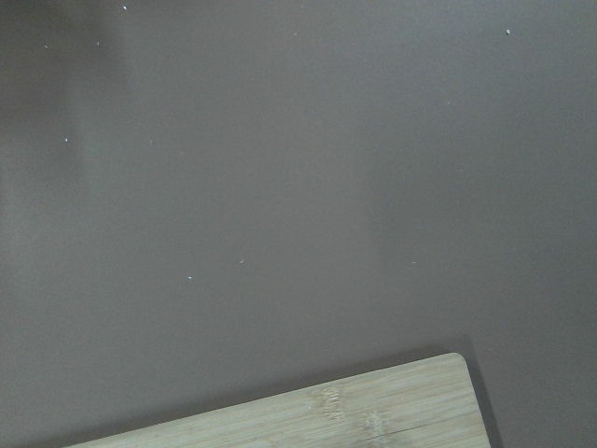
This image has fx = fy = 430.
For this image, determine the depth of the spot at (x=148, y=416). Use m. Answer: It's roughly 0.276 m from the lens.
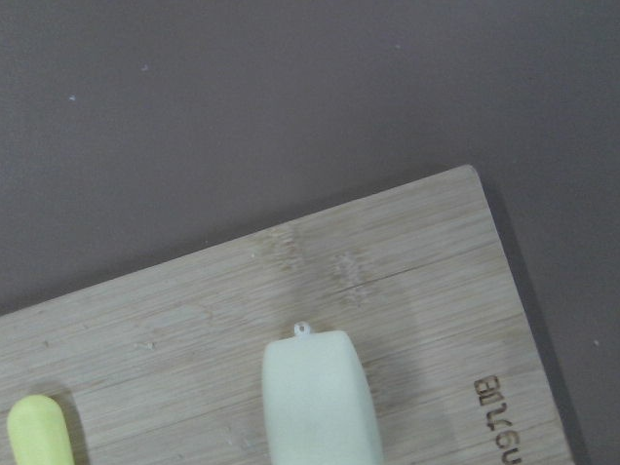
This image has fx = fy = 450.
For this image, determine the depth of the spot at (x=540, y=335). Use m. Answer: It's roughly 0.199 m from the lens.
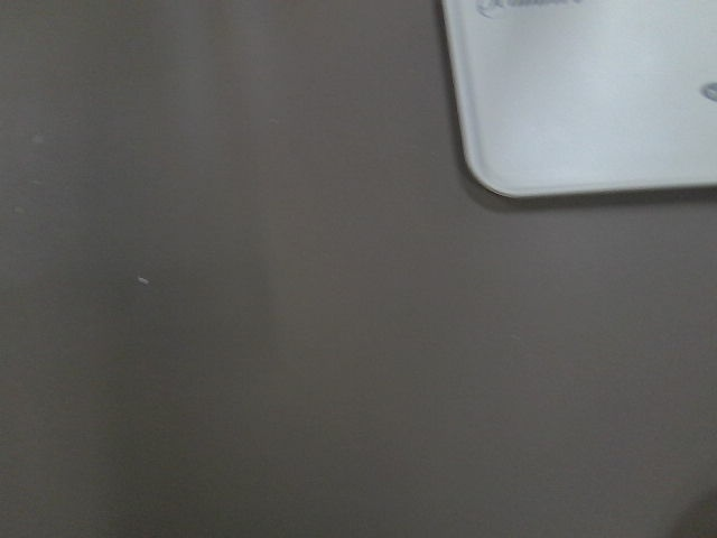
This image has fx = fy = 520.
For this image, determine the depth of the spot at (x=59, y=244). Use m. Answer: It's roughly 0.354 m from the lens.
